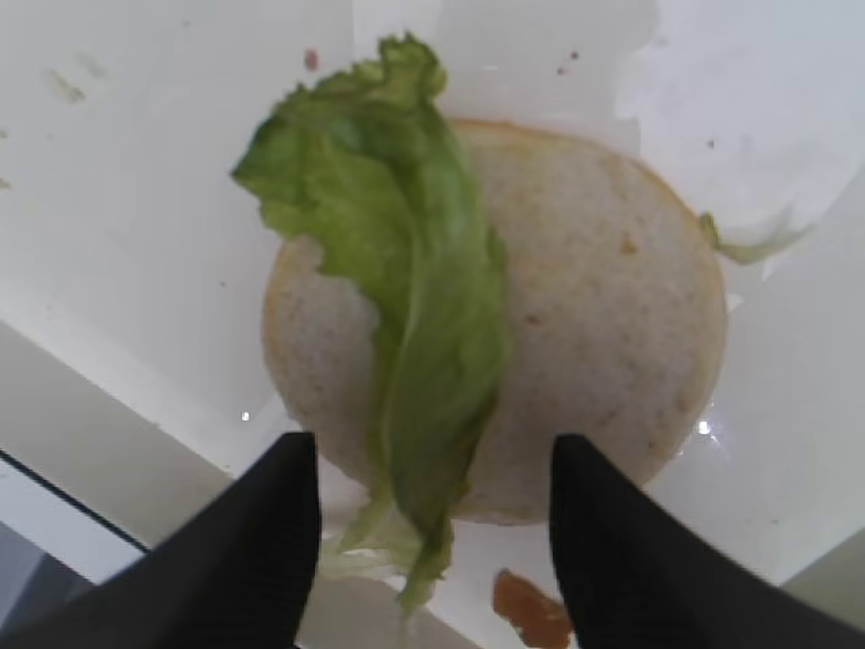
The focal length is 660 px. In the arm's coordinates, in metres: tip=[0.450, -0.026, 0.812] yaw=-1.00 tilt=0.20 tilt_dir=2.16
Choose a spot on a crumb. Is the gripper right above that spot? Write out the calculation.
Crumb: pixel (311, 57)
Spot straight below the gripper: (437, 479)
Error right in the picture: about -0.032 m
Error up in the picture: about 0.070 m
Picture right, in the arm's axes = (cos(yaw), sin(yaw)) = (cos(-1.00), sin(-1.00)) = (0.540, -0.841)
Picture up, in the arm's axes = (-sin(yaw), cos(yaw)) = (0.841, 0.540)
Move = error right * picture right + error up * picture up = -0.032 * (0.540, -0.841) + 0.070 * (0.841, 0.540) = (0.042, 0.065) m
Goal = tip + move = (0.450, -0.026) + (0.042, 0.065) = (0.492, 0.039) m
Length of the move = sqrt(0.042^2 + 0.065^2) = 0.077 m
Lined up (within 0.02 m)? 0.077 >= 0.02, so no
